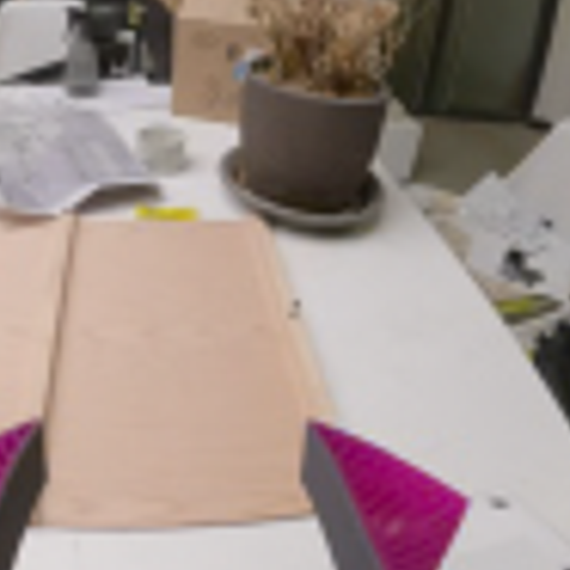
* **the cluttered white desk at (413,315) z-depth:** 0.673 meters
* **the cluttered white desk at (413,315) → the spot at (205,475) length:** 0.346 meters
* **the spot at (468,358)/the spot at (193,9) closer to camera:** the spot at (468,358)
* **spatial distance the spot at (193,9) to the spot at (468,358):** 0.803 meters
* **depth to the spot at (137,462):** 0.442 meters
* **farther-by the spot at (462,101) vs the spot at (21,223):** 2.852 meters
